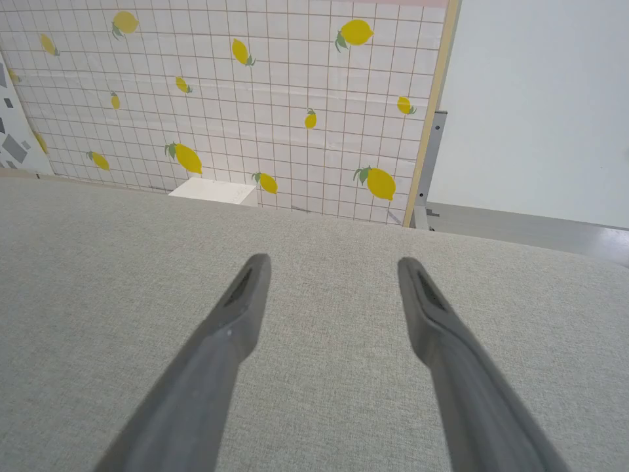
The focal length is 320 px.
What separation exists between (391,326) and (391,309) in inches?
0.77

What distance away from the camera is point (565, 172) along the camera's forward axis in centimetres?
94.1

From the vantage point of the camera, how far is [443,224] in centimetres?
109.6

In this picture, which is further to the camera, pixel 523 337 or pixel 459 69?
pixel 459 69

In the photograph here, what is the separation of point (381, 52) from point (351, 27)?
86 millimetres

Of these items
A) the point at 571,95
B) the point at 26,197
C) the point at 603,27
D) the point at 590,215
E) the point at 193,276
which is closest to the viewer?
the point at 193,276

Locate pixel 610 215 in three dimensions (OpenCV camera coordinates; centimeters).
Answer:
(93.7, -6.5, 97.5)

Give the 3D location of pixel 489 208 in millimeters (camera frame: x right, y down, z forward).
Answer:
(583, -93, 1058)

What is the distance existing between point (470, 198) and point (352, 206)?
1.348 ft

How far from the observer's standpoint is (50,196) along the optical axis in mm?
464

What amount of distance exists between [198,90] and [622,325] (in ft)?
3.209

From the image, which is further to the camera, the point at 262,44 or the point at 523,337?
the point at 262,44

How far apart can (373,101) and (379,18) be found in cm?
17.3

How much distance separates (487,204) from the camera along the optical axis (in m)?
1.055

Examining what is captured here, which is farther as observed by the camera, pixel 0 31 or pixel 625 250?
pixel 625 250

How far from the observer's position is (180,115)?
3.076 ft

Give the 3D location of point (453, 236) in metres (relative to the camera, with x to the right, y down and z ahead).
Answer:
(0.181, 0.000, 0.419)

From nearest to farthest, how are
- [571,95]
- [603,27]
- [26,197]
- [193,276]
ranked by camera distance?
[193,276]
[26,197]
[603,27]
[571,95]

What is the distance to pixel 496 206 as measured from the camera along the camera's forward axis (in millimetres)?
1048

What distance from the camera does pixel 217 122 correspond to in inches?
36.38

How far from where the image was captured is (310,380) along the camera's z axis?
23.1 cm

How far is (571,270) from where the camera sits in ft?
1.197

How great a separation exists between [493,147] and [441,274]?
795 millimetres
